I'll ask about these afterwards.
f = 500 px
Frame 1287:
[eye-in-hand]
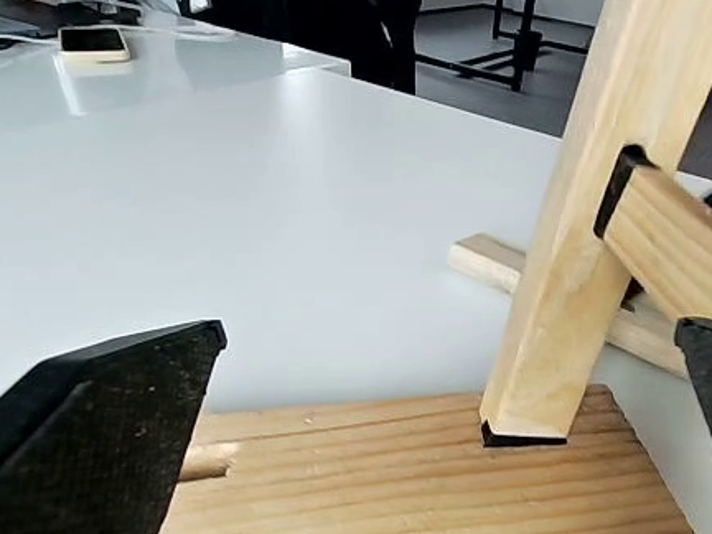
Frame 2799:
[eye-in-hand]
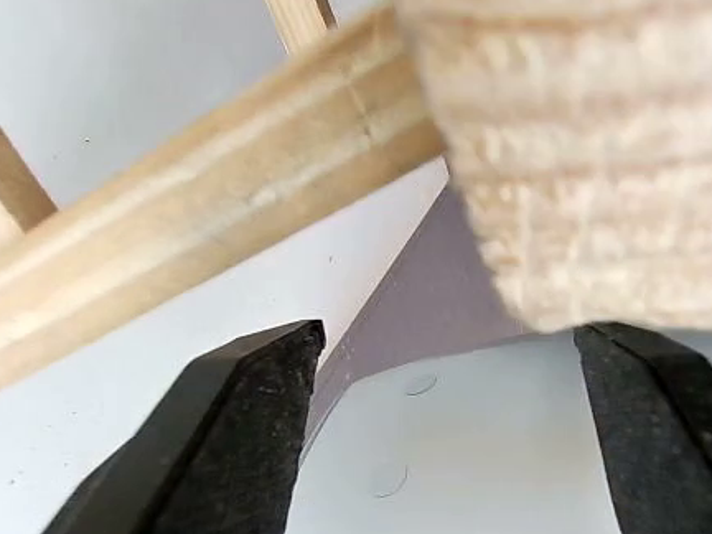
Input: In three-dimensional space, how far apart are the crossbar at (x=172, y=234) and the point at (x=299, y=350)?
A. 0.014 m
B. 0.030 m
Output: B. 0.030 m
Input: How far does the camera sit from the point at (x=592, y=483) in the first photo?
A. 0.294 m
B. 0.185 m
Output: B. 0.185 m
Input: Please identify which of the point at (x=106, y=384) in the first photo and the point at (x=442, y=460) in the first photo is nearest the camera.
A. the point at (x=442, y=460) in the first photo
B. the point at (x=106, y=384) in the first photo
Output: B. the point at (x=106, y=384) in the first photo
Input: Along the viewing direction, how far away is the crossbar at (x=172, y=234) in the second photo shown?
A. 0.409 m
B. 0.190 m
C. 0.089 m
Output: C. 0.089 m
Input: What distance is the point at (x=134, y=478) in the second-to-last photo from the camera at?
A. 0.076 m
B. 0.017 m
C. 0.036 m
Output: A. 0.076 m
